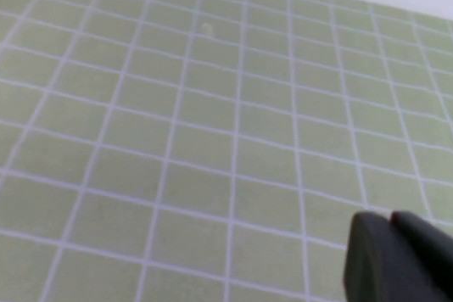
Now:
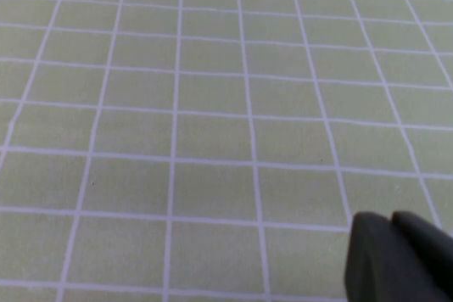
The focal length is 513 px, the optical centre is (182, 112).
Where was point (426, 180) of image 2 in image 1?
hidden
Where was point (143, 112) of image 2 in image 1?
[137, 156]
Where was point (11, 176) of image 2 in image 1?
[7, 198]
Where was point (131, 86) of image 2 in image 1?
[130, 128]
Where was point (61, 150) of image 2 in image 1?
[56, 180]
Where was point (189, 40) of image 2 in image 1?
[190, 92]
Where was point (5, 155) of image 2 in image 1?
[5, 177]
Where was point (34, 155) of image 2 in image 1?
[31, 181]
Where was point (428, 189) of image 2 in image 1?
hidden
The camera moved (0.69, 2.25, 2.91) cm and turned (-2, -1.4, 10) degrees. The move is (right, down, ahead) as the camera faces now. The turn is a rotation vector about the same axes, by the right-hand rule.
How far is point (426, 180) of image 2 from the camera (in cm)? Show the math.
Same point in image 1: hidden, so can't triangulate
Estimated depth ≈ 30.7 cm
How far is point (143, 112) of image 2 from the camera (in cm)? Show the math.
Same point in image 1: (137, 156)
Lens distortion: small
With the camera's turn undone = (137, 156) rotated by (2, 1.4, -10) degrees = (156, 144)
Disparity in y = 144 - 112 = 32 px
Pixels from centre = 144 - 112 = 32 px
Depth = (focal length · move down - pixels from centre · move ahead) / disparity = (513 · 2.25 - 32 · 2.91) / 32 = (1154.25 - 93.12) / 32 = 1061.13 / 32 = 33.2 cm
